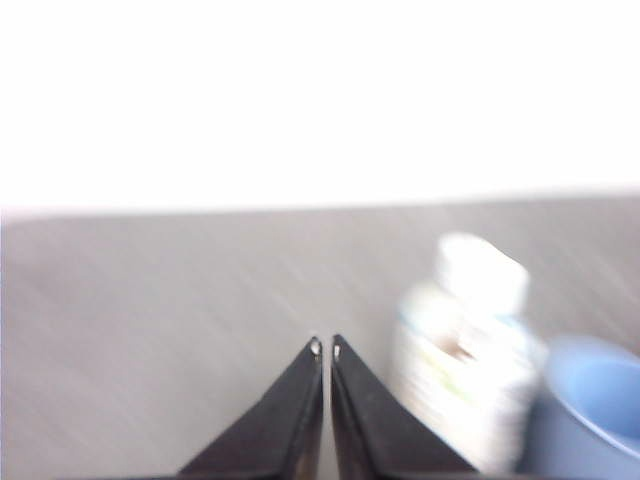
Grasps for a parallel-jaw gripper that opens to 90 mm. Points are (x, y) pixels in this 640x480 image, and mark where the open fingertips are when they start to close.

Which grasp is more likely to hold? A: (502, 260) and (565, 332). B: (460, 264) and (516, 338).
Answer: B

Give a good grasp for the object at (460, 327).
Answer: [[400, 289], [548, 302]]

